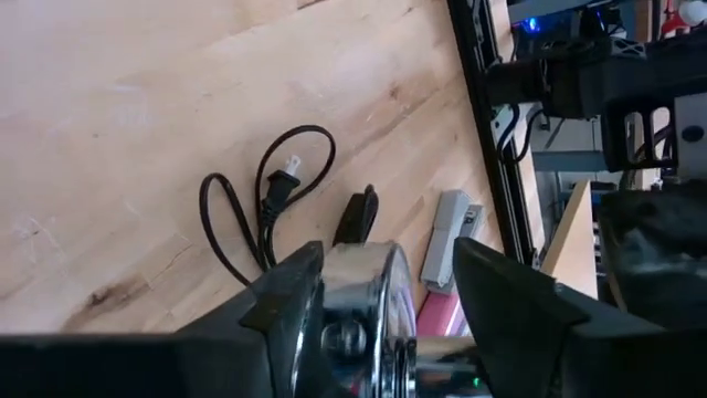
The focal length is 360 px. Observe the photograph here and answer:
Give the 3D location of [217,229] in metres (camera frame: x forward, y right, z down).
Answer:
(0.230, -0.088, 0.020)

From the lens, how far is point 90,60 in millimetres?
178

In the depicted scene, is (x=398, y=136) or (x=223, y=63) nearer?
(x=223, y=63)

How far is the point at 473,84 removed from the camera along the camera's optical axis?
464mm

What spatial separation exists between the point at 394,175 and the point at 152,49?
23.4cm

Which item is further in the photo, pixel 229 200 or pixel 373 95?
pixel 373 95

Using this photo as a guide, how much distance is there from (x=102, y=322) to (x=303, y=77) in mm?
203

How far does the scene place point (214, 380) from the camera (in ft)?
0.144

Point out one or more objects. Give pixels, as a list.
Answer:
- socket (359, 293)

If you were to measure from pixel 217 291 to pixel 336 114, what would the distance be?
16.6cm

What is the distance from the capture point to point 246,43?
23.9cm

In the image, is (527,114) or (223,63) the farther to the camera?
(527,114)

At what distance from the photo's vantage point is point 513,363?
0.075m

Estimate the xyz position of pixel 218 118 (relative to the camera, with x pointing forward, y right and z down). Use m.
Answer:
(0.227, -0.086, -0.050)

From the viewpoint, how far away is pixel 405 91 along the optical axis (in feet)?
1.220

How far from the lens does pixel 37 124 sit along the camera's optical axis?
16.4cm

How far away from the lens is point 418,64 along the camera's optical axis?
0.387m

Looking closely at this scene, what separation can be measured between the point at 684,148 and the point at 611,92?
285 millimetres
